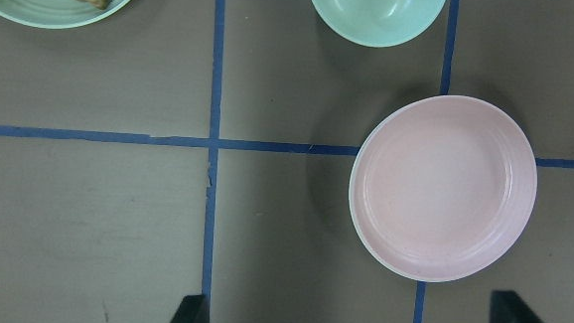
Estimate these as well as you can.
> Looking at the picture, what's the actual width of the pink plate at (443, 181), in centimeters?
20.2 cm.
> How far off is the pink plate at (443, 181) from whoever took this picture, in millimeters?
506 mm.
